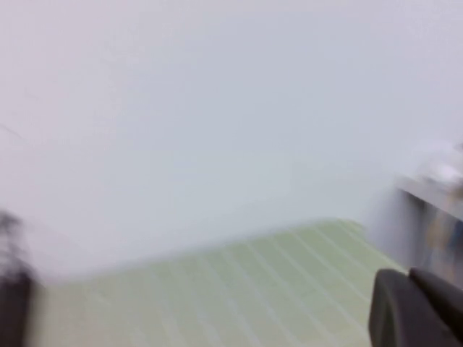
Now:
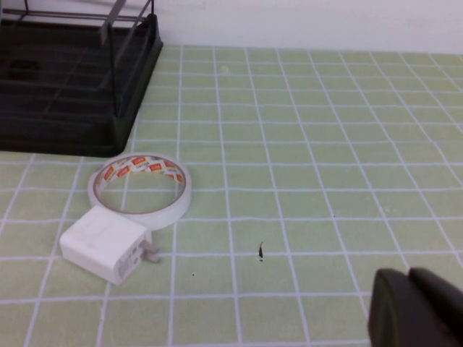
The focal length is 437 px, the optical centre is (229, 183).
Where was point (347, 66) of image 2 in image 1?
[213, 261]
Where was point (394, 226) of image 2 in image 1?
out of view
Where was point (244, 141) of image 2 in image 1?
out of view
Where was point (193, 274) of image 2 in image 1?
out of view
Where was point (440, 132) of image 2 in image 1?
[297, 312]
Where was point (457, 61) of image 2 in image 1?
[299, 233]
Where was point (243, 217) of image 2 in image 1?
out of view
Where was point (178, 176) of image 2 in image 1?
out of view
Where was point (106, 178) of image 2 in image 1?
out of view
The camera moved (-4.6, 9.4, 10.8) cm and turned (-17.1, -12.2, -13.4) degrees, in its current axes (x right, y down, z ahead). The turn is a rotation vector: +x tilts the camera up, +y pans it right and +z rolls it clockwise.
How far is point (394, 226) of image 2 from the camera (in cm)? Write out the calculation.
Same point in image 1: out of view, so can't triangulate
Estimated depth ≈ 41.6 cm
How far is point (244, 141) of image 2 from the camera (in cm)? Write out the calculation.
Same point in image 1: out of view, so can't triangulate
Estimated depth ≈ 50.6 cm
